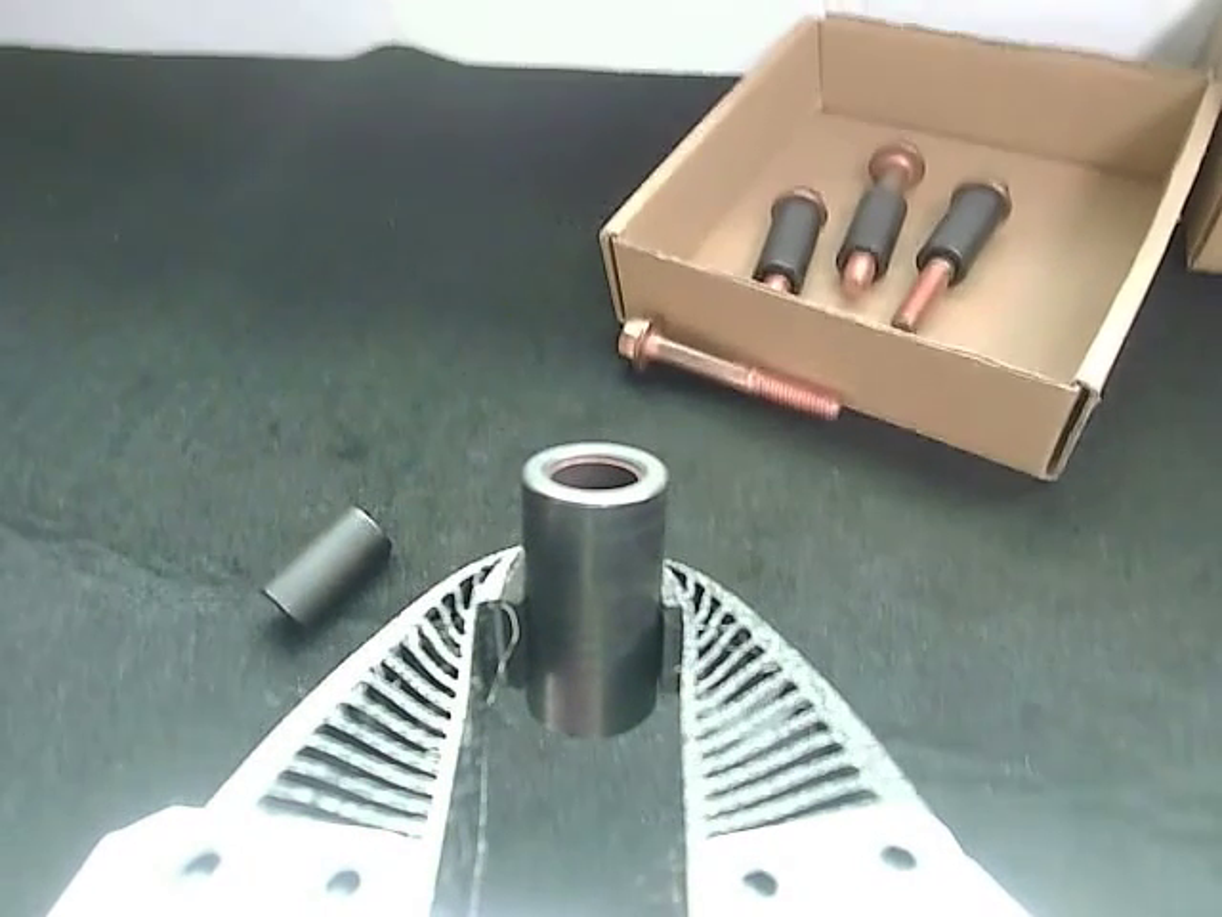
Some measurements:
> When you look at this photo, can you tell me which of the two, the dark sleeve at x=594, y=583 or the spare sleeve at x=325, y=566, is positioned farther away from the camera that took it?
the spare sleeve
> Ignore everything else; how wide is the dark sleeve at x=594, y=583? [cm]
1.8 centimetres
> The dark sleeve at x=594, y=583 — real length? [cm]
4.1 centimetres
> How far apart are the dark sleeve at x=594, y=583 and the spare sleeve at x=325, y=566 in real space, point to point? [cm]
18.1 centimetres
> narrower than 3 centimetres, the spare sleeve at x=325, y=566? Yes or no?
yes
